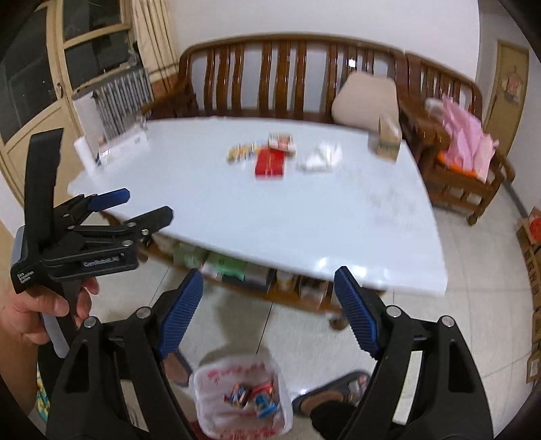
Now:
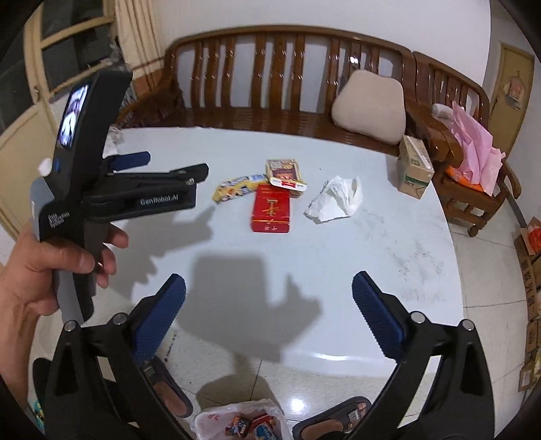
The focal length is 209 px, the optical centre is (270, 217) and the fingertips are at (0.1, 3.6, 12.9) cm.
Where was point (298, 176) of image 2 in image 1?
[292, 144]
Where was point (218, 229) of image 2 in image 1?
[229, 178]
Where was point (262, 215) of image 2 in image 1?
[262, 166]
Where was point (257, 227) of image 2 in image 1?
[258, 173]
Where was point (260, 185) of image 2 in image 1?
[262, 148]
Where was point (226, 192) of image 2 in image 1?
[236, 153]
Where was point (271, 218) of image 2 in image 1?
[269, 168]
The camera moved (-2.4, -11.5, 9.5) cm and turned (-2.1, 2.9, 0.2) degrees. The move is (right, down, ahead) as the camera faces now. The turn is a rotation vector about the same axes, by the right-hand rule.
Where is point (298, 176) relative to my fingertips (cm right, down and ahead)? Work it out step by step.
Match in image 1: (292, 144)
Lens distortion: too large to triangulate
Depth by eye ≈ 37.0 cm
Right of the camera = (x - centre x) * depth / focal length = (298 - 270) * 37.0 / 209 = 5.0 cm
Down from the camera = (y - centre y) * depth / focal length = (176 - 217) * 37.0 / 209 = -7.3 cm
From the fingertips = (right, down, depth) - fingertips = (5.0, -7.3, 37.0) - (0.1, 3.6, 12.9) = (4.9, -10.9, 24.1) cm
Between the fingers? no
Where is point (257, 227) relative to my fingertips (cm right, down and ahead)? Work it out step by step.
Match in image 1: (258, 173)
Lens distortion: small
Corrected for the turn = (258, 173) rotated by (2.1, -2.9, -0.2) degrees = (247, 165)
Shift in y = 165 - 227 = -62 px
Pixels from centre = 165 - 217 = -52 px
Depth = (focal length * move down - pixels from centre * move ahead) / shift = (209 * (-11.5) - (-52) * 9.5) / (-62) = (-2403.5 - (-494)) / (-62) = -1909.5 / (-62) = 30.8 cm
Right of the camera = (x - centre x) * depth / focal length = (257 - 270) * 30.8 / 209 = -1.9 cm
Down from the camera = (y - centre y) * depth / focal length = (227 - 217) * 30.8 / 209 = 1.5 cm
From the fingertips = (right, down, depth) - fingertips = (-1.9, 1.5, 30.8) - (0.1, 3.6, 12.9) = (-2.0, -2.1, 17.9) cm
Between the fingers? no
